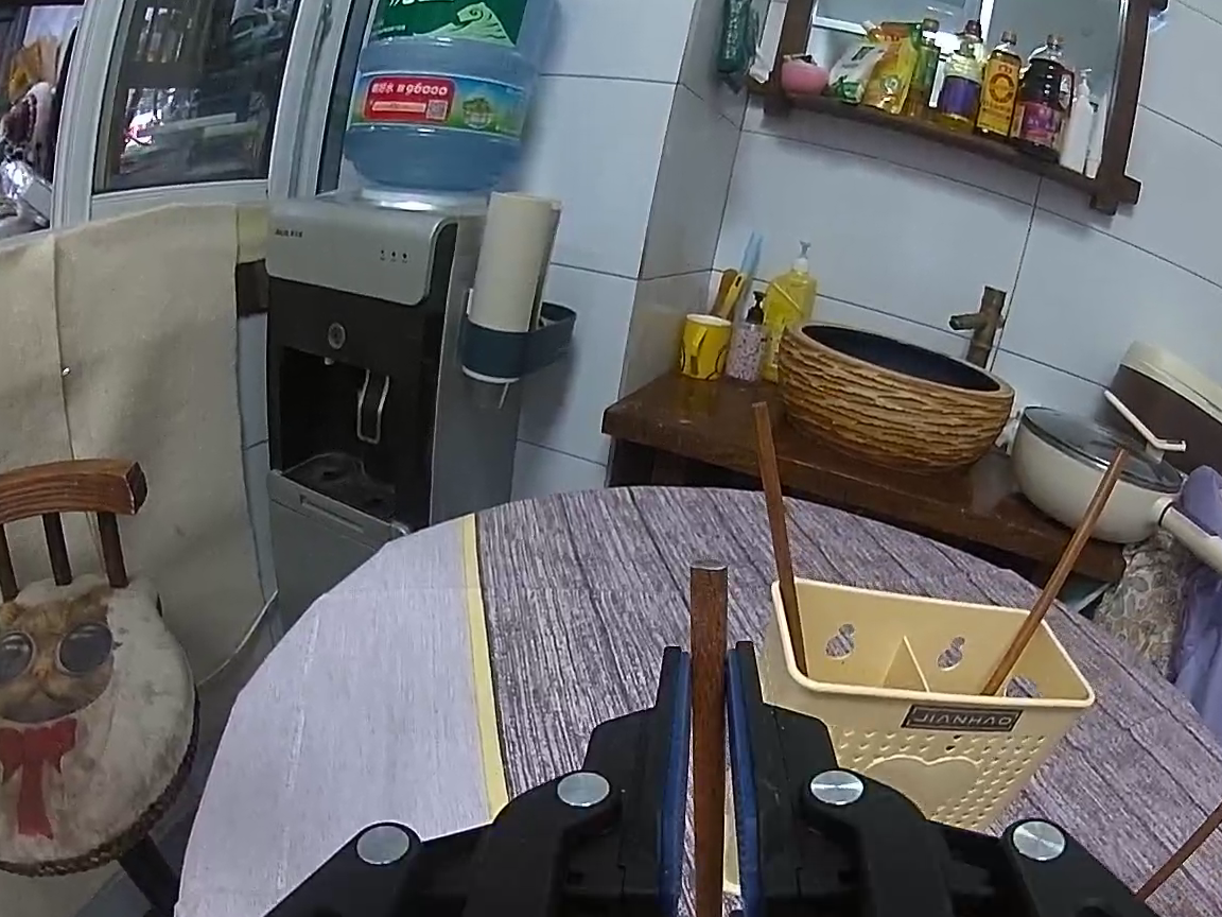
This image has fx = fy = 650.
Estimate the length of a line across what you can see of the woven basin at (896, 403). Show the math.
Actual span ≈ 34.3 cm
Edge pixels: (779, 365), (996, 437)
Span in the image = √((996 - 779)² + (437 - 365)²) = 229 px
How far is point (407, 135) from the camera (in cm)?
66.7
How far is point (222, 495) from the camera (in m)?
0.783
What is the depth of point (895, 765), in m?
0.243
